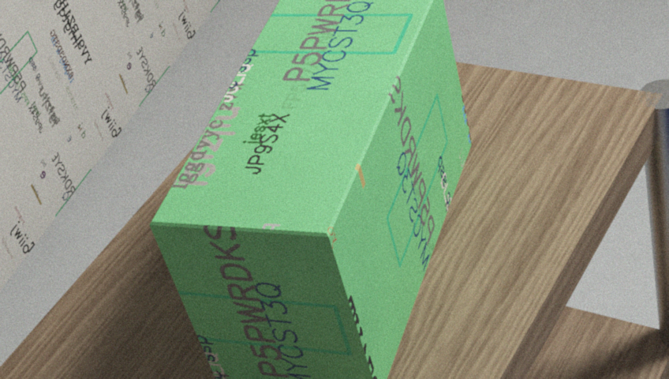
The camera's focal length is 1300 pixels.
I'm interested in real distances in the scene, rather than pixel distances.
What is the direct line distance between the spot at pixel (539,208) and the spot at pixel (231,268)? Tell me briefly.
Answer: Straight line: 131 millimetres.
Check if the spot at pixel (308,166) is closer to camera than the spot at pixel (539,208).
Answer: Yes
What depth does the camera see the spot at pixel (527,370) at? Tell me briefly.
Answer: 438 millimetres from the camera.
Check whether the spot at pixel (231,268) lies at a greater depth than the spot at pixel (476,65).
Answer: No
Calculate the distance from the spot at pixel (476,65) to the spot at pixel (527,370). Tell me briefly.
Answer: 157 millimetres or so.
